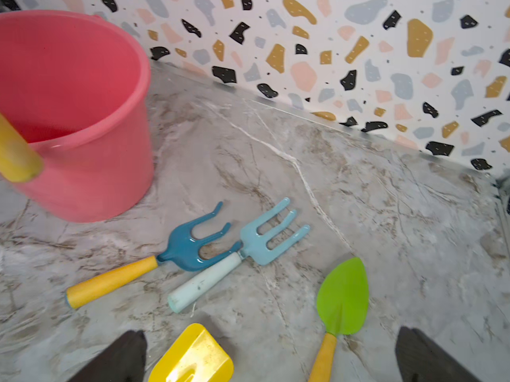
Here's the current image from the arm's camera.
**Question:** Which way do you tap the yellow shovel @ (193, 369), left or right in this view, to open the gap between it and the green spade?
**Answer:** Left.

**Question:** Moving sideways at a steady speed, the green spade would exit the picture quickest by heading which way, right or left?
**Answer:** Right.

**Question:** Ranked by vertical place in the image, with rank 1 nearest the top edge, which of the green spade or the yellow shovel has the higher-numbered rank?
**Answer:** The yellow shovel.

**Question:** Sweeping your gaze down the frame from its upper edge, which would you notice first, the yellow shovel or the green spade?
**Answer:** The green spade.

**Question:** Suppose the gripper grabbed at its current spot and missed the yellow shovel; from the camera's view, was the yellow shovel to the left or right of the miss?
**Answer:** Left.

